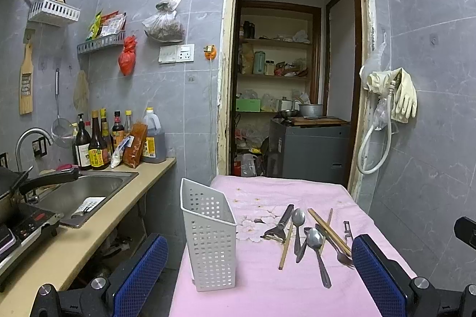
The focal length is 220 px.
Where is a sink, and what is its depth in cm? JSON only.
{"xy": [90, 188], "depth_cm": 76.0}
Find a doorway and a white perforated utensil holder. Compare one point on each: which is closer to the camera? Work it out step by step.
Doorway: pixel (292, 65), depth ≈ 211.0 cm
White perforated utensil holder: pixel (209, 239), depth ≈ 29.6 cm
Comparison: 29.6 < 211.0
Closer: white perforated utensil holder
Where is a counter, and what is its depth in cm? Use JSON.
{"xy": [83, 239], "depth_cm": 38.2}
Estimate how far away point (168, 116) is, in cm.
95.4
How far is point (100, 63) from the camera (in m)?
0.823
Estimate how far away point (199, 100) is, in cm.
94.5
